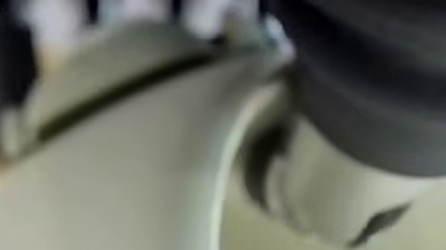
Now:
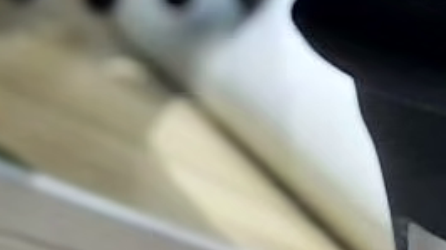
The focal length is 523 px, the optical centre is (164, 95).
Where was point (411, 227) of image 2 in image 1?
on the gripper
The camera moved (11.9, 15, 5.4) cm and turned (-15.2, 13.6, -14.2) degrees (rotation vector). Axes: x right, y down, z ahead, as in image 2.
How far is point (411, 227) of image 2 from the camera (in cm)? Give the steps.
Same point in image 1: it moves with the camera, so can't triangulate
Depth ≈ 10.4 cm
